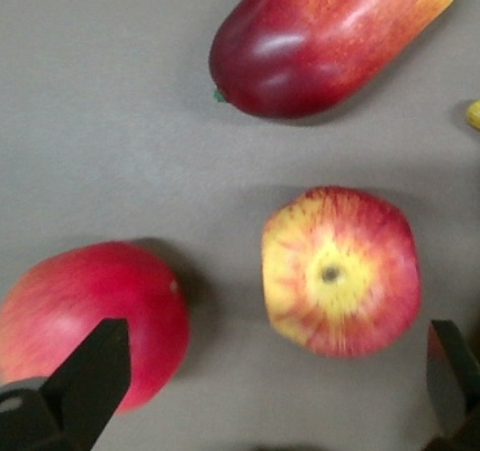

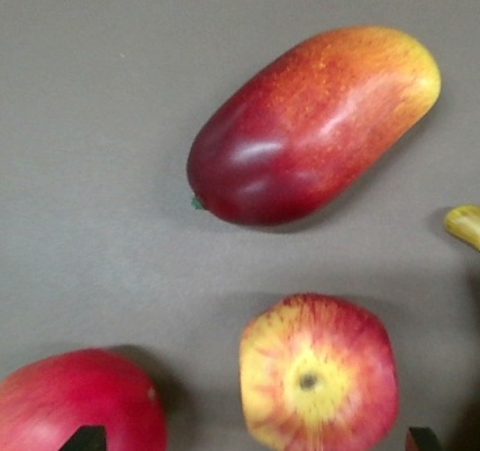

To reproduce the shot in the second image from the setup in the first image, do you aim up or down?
up
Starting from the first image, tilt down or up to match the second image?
up
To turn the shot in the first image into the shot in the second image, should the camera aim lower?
no
